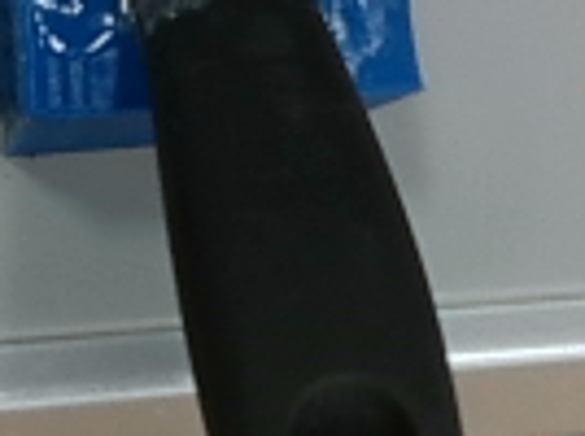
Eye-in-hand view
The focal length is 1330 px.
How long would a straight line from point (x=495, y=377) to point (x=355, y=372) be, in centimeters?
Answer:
8.1 centimeters or so.
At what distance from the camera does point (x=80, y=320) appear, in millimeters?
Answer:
About 184 millimeters from the camera.
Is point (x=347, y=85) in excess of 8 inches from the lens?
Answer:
no
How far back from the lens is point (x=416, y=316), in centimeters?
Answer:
It's roughly 12.7 centimeters from the lens.
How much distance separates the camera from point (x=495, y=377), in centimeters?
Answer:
Its depth is about 20.0 centimeters.
